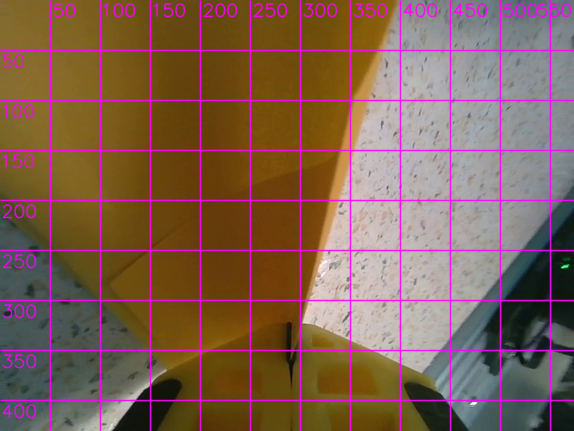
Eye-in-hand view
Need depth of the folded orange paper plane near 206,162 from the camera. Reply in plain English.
Looks like 8 cm.
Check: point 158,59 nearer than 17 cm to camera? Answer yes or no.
yes
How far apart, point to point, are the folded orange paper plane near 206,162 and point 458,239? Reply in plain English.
Straight line: 15 cm.
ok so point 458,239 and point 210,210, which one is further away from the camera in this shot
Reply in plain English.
That's point 458,239.
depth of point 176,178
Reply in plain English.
Approximately 8 cm.
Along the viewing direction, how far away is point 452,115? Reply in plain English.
About 15 cm.
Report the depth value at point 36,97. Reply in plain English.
6 cm.
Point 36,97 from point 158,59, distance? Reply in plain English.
I'd say 2 cm.
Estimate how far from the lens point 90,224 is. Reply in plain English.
Depth: 7 cm.
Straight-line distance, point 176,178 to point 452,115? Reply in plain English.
Close to 12 cm.
